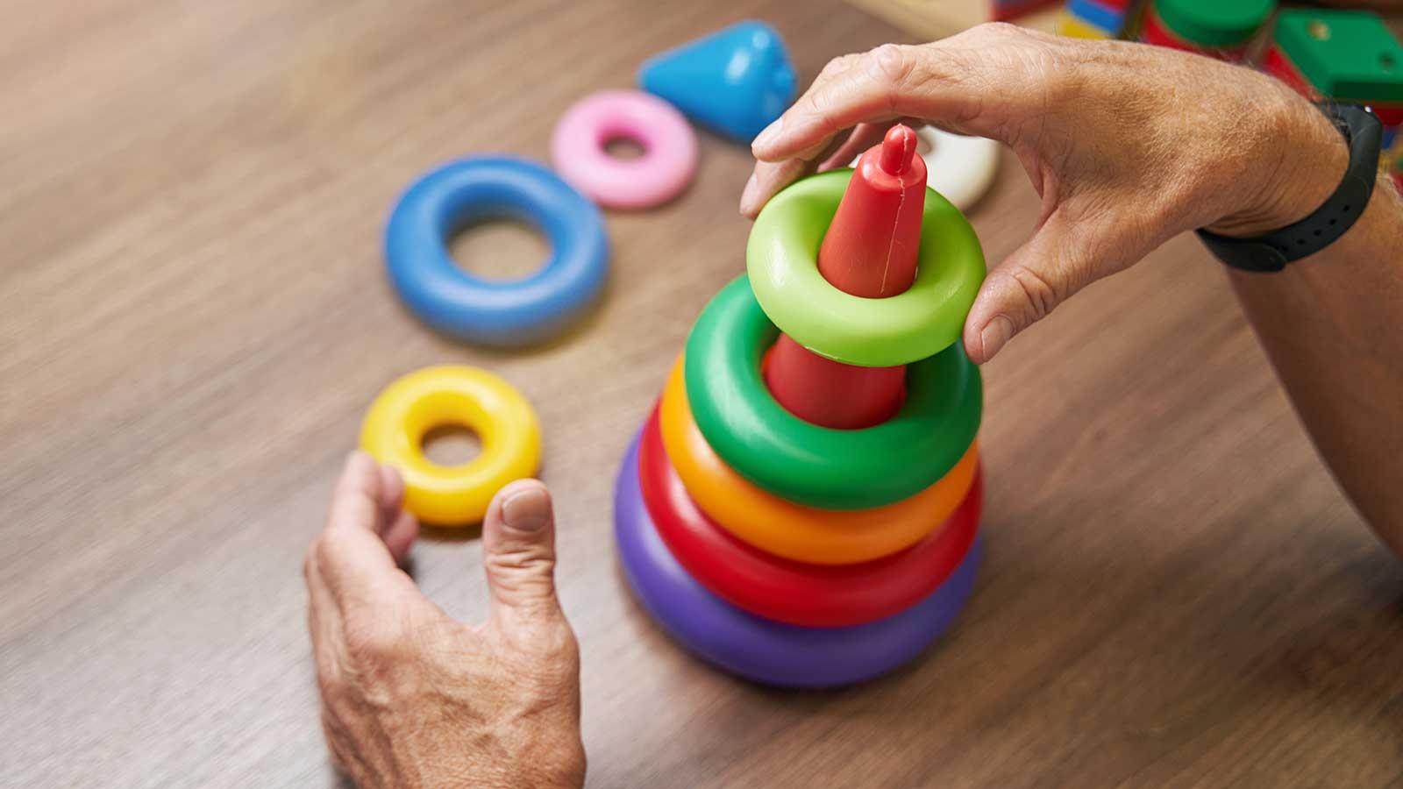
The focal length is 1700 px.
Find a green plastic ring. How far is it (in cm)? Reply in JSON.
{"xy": [814, 445], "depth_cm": 53.9}
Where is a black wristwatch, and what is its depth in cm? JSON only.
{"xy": [1325, 215], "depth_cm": 55.2}
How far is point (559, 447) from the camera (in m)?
0.652
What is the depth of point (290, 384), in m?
0.664
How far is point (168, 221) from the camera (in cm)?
70.9
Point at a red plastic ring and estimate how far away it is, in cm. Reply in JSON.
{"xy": [796, 577], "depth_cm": 56.9}
